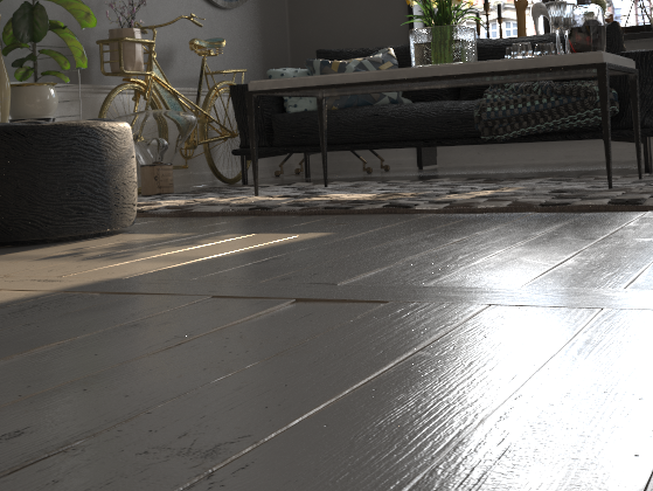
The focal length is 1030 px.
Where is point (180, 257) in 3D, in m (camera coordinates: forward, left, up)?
(2.37, 0.33, -0.03)

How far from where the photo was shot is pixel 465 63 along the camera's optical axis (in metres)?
3.89

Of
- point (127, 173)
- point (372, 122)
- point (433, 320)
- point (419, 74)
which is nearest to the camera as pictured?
point (433, 320)

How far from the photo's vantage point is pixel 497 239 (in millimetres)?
2455

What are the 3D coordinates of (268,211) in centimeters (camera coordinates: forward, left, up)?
(356, 20, 12)

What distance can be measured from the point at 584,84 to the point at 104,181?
276 centimetres

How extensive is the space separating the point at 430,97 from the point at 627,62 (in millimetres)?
1815

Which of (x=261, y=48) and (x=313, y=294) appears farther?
(x=261, y=48)

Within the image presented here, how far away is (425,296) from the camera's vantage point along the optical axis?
1.66m

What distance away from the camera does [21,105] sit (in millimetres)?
4538

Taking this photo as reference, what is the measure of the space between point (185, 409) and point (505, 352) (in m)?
0.40

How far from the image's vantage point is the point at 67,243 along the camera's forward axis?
286cm

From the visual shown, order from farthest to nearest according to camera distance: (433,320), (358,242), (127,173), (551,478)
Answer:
1. (127,173)
2. (358,242)
3. (433,320)
4. (551,478)

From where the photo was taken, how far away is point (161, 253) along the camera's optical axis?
2489mm

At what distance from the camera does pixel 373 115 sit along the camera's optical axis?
17.9 feet

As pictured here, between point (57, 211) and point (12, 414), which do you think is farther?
point (57, 211)

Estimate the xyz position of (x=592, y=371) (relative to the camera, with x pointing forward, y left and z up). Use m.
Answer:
(1.13, -0.28, -0.13)

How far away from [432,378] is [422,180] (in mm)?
3980

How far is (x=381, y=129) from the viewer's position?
5.36 m

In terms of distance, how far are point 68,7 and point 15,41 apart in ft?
0.97

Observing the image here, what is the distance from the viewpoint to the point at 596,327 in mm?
1358

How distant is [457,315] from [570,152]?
5.70m

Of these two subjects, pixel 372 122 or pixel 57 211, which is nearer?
pixel 57 211
